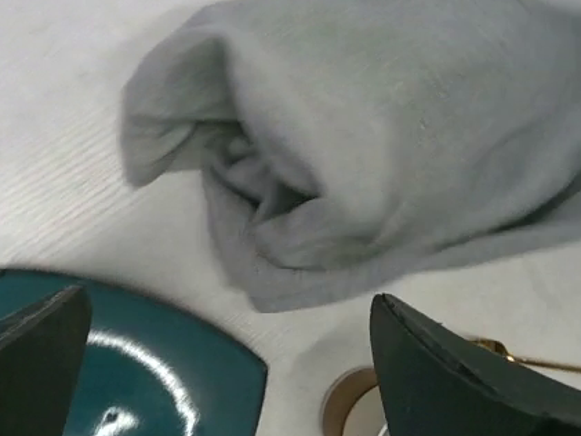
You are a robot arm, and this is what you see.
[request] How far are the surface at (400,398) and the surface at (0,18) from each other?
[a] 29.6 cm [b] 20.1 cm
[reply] a
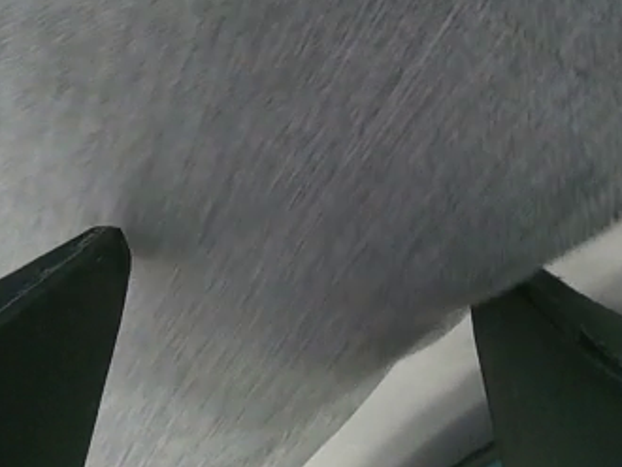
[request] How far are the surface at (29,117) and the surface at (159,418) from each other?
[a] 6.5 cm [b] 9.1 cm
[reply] b
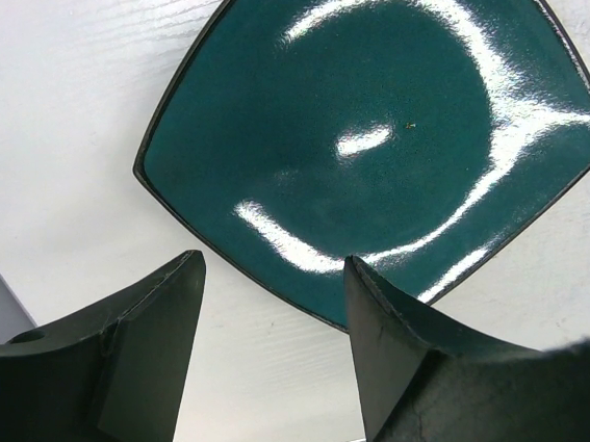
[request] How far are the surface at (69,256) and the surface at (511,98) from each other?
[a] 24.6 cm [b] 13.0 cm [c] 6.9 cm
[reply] a
